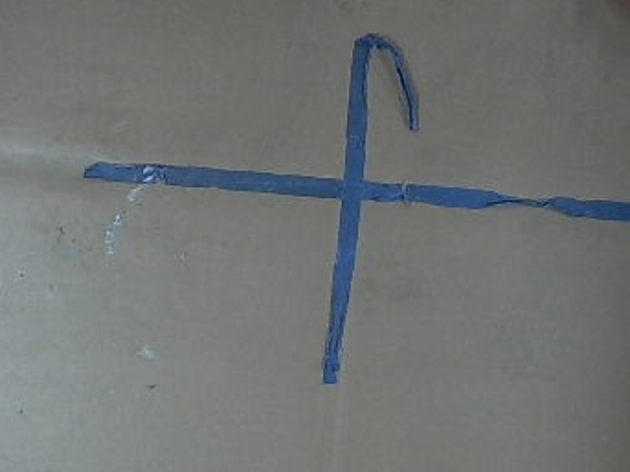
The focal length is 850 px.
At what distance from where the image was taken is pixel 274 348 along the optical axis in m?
0.440

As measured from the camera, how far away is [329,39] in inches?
16.82

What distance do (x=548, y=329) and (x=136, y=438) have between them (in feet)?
0.733

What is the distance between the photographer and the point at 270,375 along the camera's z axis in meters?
0.442

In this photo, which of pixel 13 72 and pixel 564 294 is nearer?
pixel 13 72

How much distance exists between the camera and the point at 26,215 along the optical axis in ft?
1.387

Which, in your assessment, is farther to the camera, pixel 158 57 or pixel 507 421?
pixel 507 421

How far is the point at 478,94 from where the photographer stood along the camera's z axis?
1.433ft

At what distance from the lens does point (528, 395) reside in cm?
45.5

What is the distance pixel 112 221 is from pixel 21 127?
0.063 meters

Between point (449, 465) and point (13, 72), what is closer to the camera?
point (13, 72)

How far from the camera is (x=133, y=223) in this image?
42.8 cm

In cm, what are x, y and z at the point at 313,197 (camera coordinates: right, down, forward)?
(-0.1, -1.9, 43.4)

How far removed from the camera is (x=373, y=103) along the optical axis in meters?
0.432

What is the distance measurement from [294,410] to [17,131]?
19.8 cm

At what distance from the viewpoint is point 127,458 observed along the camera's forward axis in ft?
1.442

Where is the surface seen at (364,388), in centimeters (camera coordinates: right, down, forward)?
(2.6, 8.0, 44.7)

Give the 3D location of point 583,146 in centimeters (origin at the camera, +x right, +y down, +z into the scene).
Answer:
(13.7, -4.6, 44.4)

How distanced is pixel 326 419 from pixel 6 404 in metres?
0.165

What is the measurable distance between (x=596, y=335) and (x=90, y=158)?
0.277 metres
